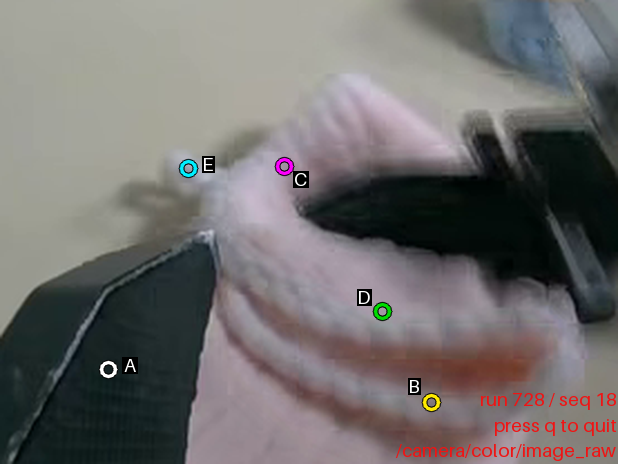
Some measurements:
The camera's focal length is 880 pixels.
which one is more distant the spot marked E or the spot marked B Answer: the spot marked E
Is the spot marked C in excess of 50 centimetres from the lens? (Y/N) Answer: N
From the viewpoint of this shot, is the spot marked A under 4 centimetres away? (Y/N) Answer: N
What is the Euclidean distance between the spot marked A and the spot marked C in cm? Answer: ~22.2 centimetres
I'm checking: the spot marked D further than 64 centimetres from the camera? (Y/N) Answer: N
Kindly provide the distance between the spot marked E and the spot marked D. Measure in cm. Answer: ~8.9 centimetres
